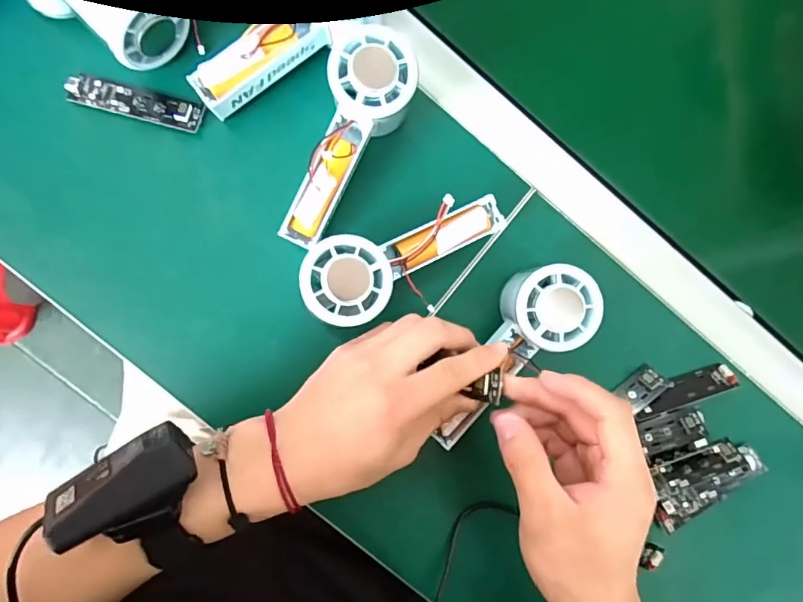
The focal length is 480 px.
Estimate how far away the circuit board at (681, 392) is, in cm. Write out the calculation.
Edges: (636, 415), (738, 379)
True size ≈ 8.6 cm
Apparent size = √((738 - 636)² + (415 - 379)²) = 108 px
Depth = focal length · true size / apparent size = 480 · 8.6 / 108 = 38.2 cm
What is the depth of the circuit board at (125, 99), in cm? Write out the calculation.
Edges: (63, 84), (203, 120)
True size ≈ 10.4 cm
Apparent size = √((203 - 63)² + (120 - 84)²) = 145 px
Depth = focal length · true size / apparent size = 480 · 10.4 / 145 = 34.4 cm
